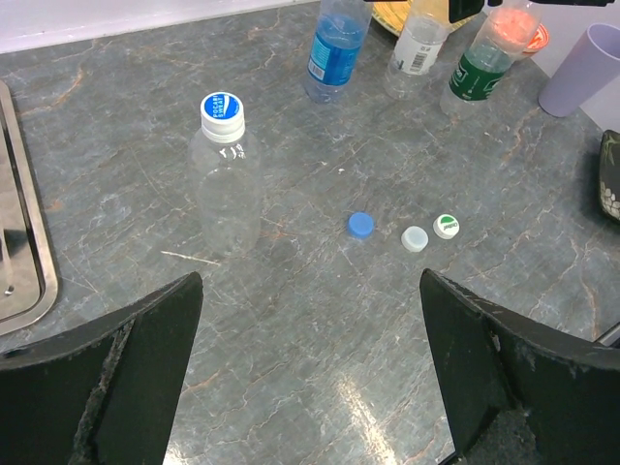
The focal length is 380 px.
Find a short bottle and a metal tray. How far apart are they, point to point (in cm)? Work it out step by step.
Short bottle: at (509, 28), depth ~ 47.3 cm
Metal tray: at (29, 281), depth ~ 38.7 cm
Offset in the image plane ~ 62.1 cm
Depth offset = 47.3 - 38.7 = 8.6 cm
Straight-line distance = sqrt(offset in the image plane**2 + depth offset**2) = sqrt(62.1**2 + 8.6**2) = 62.7 cm
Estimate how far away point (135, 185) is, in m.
0.459
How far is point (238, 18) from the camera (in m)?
0.632
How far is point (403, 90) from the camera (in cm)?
59.5
